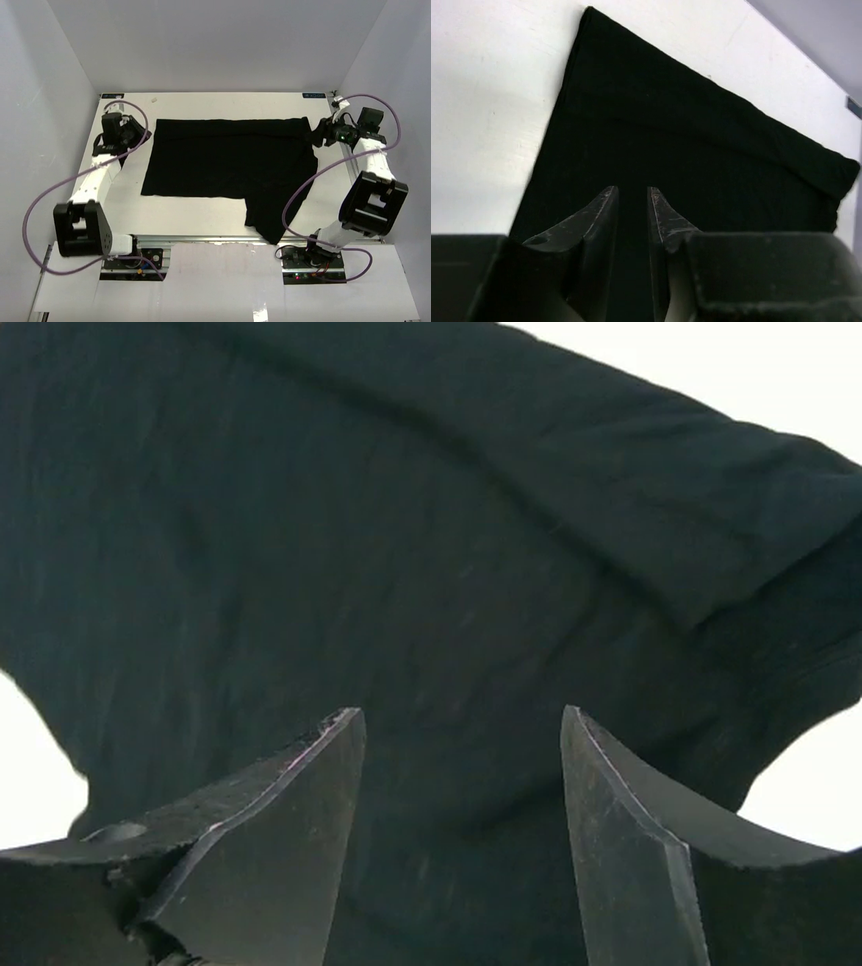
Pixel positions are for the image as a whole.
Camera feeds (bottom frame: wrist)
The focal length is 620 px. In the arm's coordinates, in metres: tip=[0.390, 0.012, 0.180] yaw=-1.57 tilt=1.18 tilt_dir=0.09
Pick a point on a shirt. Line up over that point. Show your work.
Shirt: at (375, 509)
Spot straight below the gripper: (547, 781)
Gap right in the image ≈ -0.098 m
Gap up in the image ≈ 0.160 m
Image right, in the arm's axes = (cos(yaw), sin(yaw)) = (cos(-1.57), sin(-1.57)) = (0.001, -1.000)
Image up, in the arm's axes = (-sin(yaw), cos(yaw)) = (1.000, 0.001)
Move = gap right · image right + gap up · image up = -0.098 · (0.001, -1.000) + 0.160 · (1.000, 0.001) = (0.160, 0.098) m
Goal = tip + move = (0.390, 0.012) + (0.160, 0.098) = (0.550, 0.110) m
Length of the move = √(0.160² + 0.098²) = 0.188 m
Lined up before the move (within 0.02 m)? 0.188 ≥ 0.02, so no
